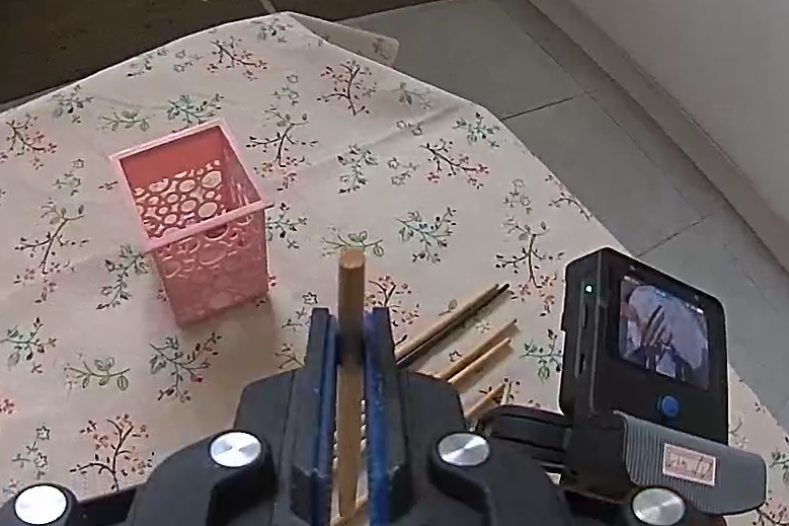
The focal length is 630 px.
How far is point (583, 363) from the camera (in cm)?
22.8
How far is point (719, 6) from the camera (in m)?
0.756
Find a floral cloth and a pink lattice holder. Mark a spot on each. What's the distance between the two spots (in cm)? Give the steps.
Floral cloth: at (2, 336), depth ≈ 37.2 cm
Pink lattice holder: at (193, 195), depth ≈ 40.3 cm
Offset in the image plane ≈ 16.9 cm
Depth offset = 40.3 - 37.2 = 3.1 cm
Total distance = sqrt(offset in the image plane^2 + depth offset^2) = sqrt(16.9^2 + 3.1^2) = 17.2 cm
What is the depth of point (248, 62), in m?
0.556
